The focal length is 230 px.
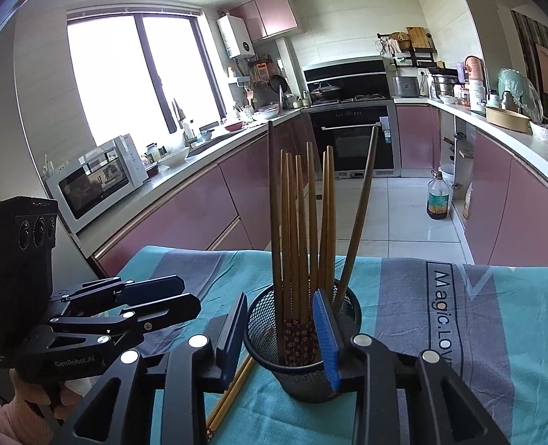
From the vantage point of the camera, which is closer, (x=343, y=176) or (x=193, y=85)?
(x=193, y=85)

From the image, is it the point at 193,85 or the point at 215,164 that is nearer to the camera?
the point at 215,164

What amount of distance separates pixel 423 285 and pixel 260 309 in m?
0.200

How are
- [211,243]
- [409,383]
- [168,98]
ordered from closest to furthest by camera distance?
1. [409,383]
2. [211,243]
3. [168,98]

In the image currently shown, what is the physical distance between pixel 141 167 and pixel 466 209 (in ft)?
5.819

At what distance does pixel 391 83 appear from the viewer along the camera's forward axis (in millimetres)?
1853

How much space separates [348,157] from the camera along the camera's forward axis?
7.028 feet

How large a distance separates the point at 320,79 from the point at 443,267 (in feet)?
8.158

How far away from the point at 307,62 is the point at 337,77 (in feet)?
1.432

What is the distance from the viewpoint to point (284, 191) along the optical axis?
182 mm

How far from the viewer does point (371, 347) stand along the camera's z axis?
6.7cm

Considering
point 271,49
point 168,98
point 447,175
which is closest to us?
point 447,175

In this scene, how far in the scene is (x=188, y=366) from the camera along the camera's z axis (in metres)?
0.060

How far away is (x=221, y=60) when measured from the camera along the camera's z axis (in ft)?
6.004

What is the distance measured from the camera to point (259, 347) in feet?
0.523

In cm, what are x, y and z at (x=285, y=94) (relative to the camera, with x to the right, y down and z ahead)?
(11.6, -143.0, 230.7)

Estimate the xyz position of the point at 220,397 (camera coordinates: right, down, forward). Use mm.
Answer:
(-58, 180, 188)

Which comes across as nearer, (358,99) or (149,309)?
(149,309)

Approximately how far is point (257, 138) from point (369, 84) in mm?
1451

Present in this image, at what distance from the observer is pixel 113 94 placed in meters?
1.094

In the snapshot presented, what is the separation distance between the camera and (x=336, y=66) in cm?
197.9

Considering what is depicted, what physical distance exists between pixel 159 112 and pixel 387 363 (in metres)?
1.891

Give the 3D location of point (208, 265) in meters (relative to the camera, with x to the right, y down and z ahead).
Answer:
(-0.113, 0.074, 0.386)
